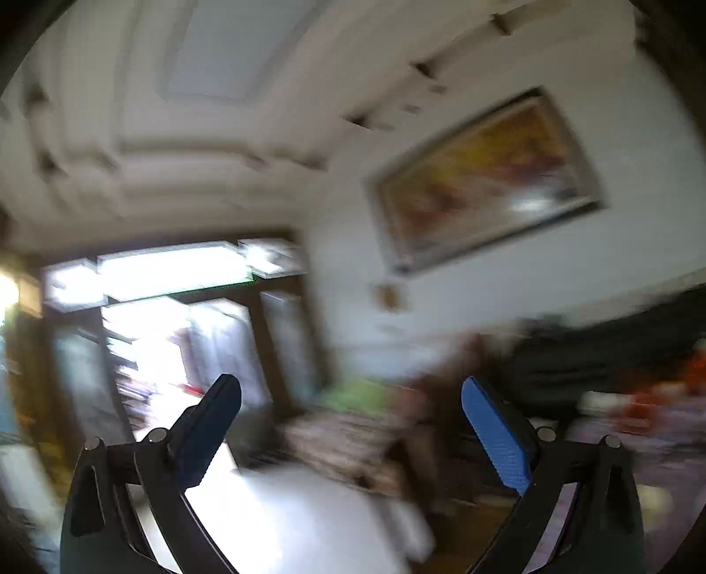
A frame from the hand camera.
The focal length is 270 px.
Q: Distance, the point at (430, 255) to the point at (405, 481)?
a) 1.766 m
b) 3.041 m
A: a
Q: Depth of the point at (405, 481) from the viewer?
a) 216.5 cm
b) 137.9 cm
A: b
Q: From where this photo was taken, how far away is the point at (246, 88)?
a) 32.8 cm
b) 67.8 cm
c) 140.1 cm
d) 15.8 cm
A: c
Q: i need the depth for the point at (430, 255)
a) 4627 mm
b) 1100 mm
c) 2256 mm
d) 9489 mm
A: c
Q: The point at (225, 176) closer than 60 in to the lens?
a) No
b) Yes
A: a
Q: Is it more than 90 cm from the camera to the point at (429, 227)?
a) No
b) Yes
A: b
